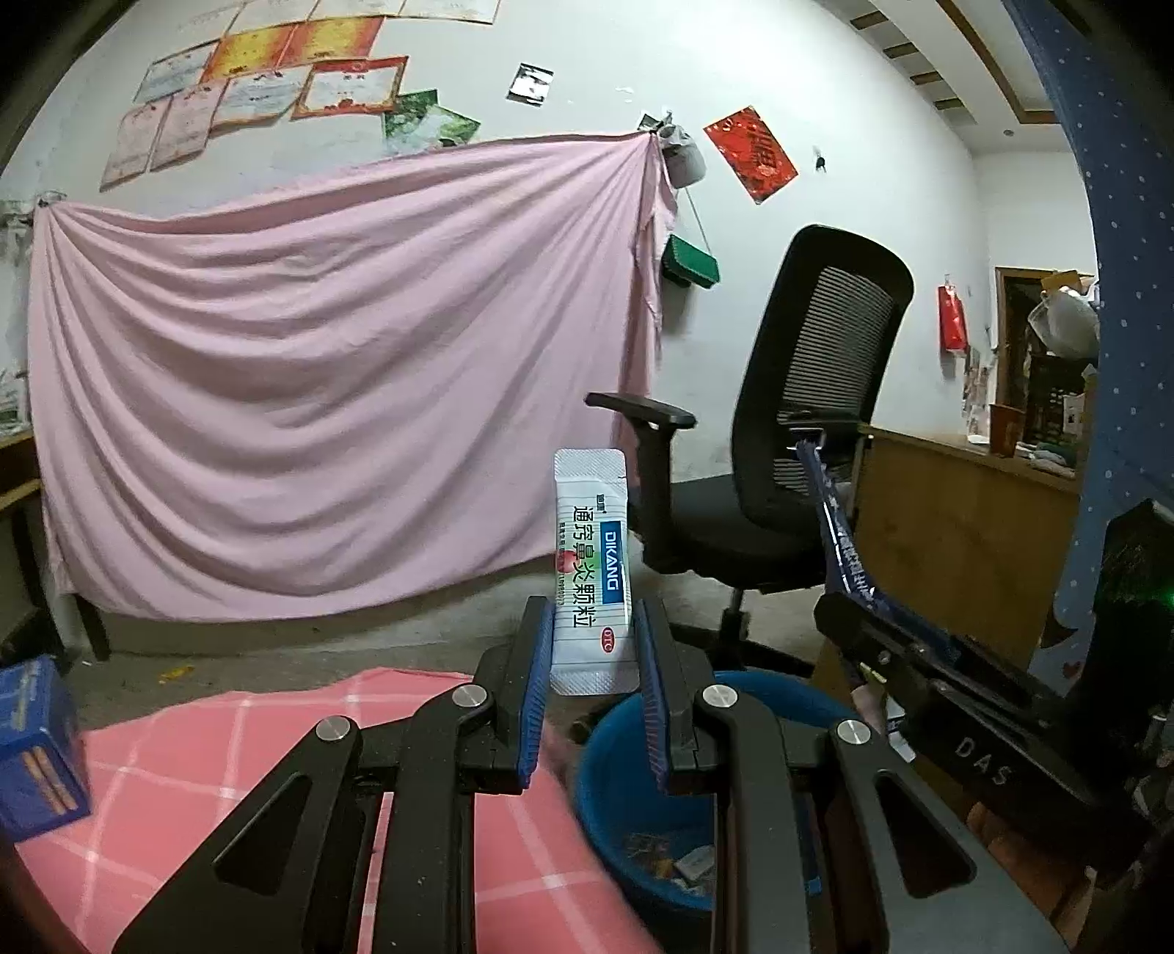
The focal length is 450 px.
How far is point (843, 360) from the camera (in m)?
0.613
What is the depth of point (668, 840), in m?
0.411
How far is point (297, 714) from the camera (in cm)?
27.0
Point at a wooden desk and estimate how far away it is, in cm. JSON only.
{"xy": [954, 529], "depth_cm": 44.6}
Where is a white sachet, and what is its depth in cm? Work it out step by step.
Location: (591, 566)
Endpoints: (556, 573), (629, 572)
Span in the image = √((629 − 556)² + (573 − 572)²) = 73 px
Physical span ≈ 1.9 cm
Distance = focal length × physical span / span in the image = 450 × 1.9 / 73 = 11.7 cm
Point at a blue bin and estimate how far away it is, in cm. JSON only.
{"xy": [632, 793], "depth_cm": 38.0}
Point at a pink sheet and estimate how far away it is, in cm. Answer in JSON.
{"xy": [331, 382], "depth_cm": 82.5}
